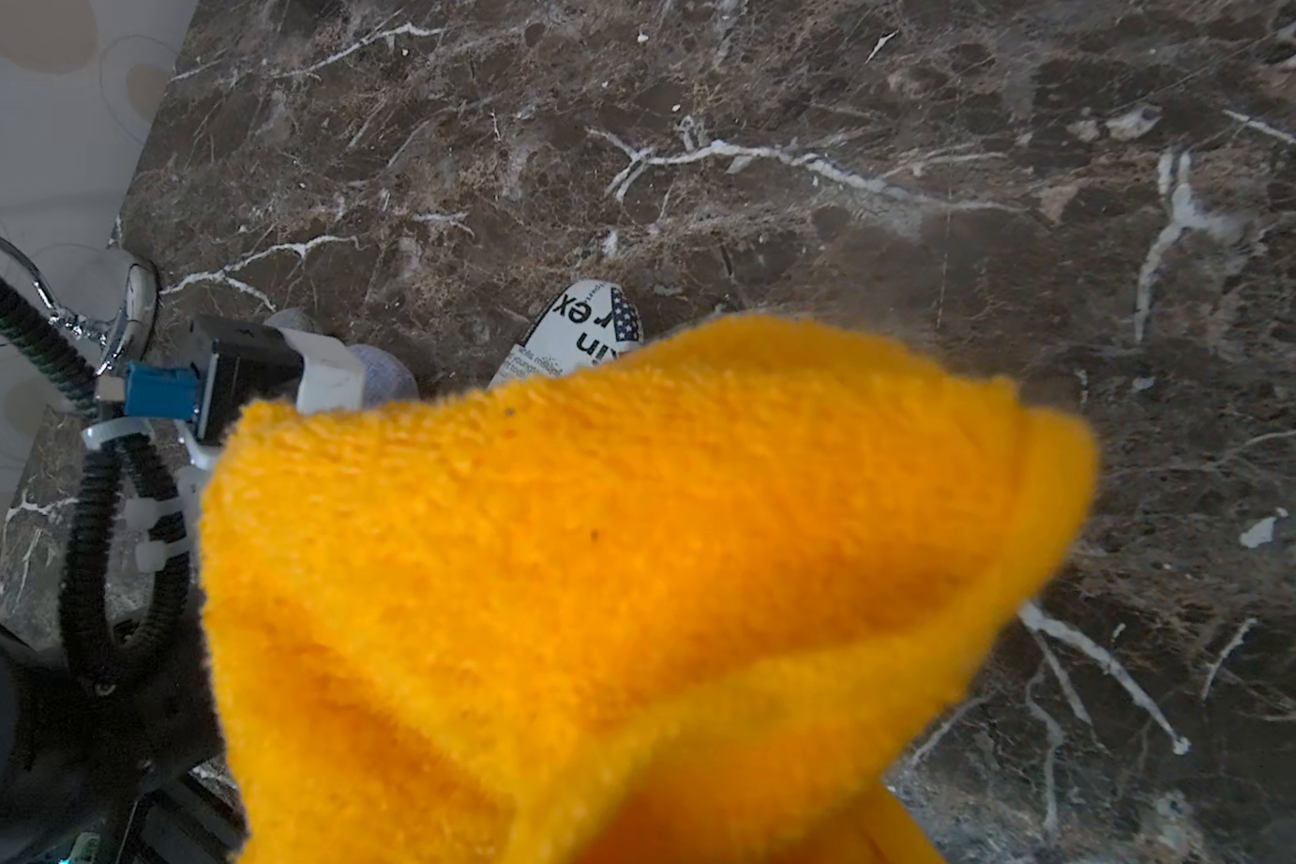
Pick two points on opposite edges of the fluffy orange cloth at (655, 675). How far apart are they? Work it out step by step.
Real size ≈ 9.7 cm
Opposite edges: (214, 675), (971, 675)
Apparent size = 971 - 214 = 757 px
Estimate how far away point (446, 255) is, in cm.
39.5
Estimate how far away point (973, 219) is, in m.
0.26
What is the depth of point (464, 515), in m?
0.07
